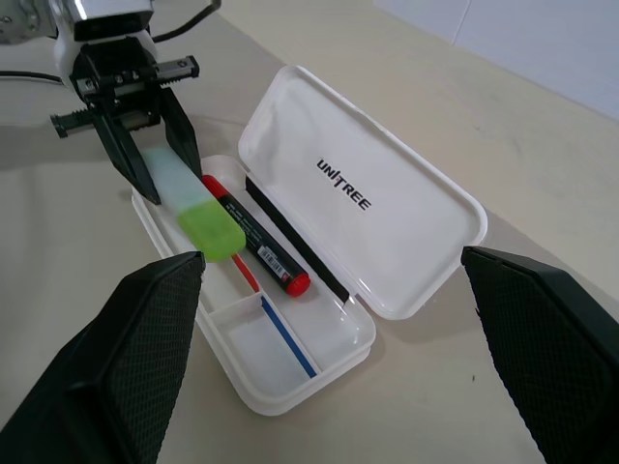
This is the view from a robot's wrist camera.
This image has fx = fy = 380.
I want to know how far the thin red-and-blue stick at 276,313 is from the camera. around 23.2 cm
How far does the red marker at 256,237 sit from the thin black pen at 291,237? around 3.0 cm
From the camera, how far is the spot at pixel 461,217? around 21.8 cm
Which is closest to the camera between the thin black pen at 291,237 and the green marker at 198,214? the green marker
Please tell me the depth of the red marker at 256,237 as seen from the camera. around 26.5 cm
